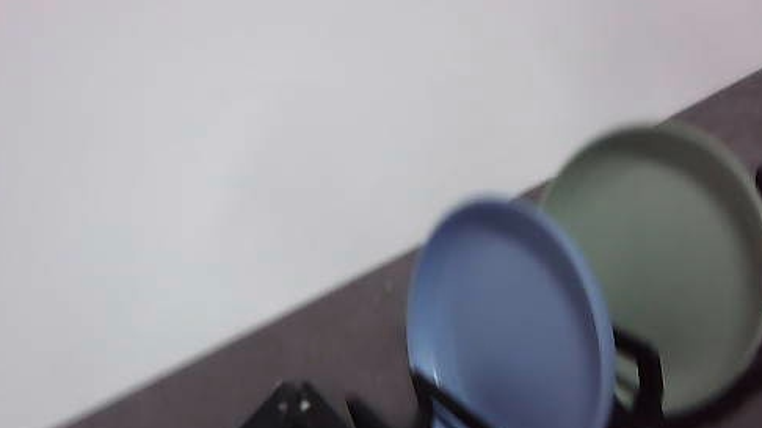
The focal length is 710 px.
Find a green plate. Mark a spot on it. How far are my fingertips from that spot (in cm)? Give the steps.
Where the fingertips would meet: at (293, 408), depth ≈ 13.3 cm
Green plate: at (664, 212), depth ≈ 48.3 cm
Forward = object depth - fingertip depth = 48.3 - 13.3 = 35.0 cm
Right of the fingertips ≈ 25.0 cm
Down from the fingertips ≈ -6.2 cm
Distance = √(forward² + right² + down²) = √(35.0² + 25.0² + (-6.2)²) = 43.5 cm
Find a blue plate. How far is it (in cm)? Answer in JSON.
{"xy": [510, 333], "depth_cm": 47.5}
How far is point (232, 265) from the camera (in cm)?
79.3
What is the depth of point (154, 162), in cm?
74.8
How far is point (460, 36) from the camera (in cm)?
81.0
